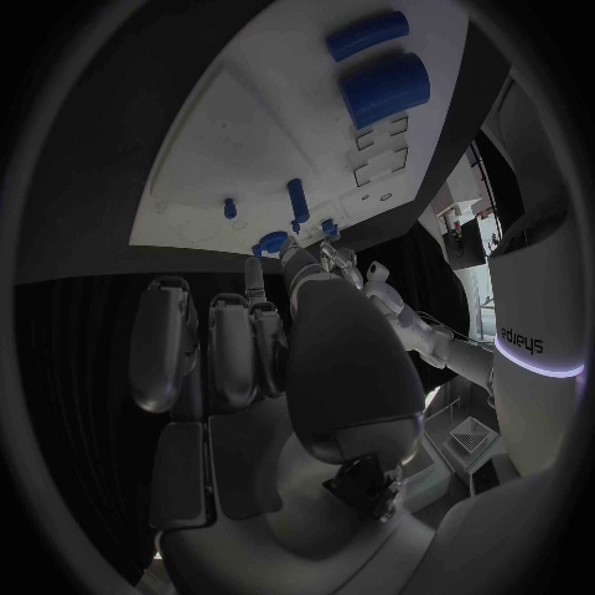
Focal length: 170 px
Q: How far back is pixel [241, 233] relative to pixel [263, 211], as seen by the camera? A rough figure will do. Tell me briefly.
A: Estimated 5 cm.
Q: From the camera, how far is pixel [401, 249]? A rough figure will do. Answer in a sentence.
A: It's roughly 125 cm from the lens.
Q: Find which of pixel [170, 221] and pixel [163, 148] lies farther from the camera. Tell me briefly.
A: Probably pixel [170, 221].
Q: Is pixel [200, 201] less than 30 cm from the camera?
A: yes
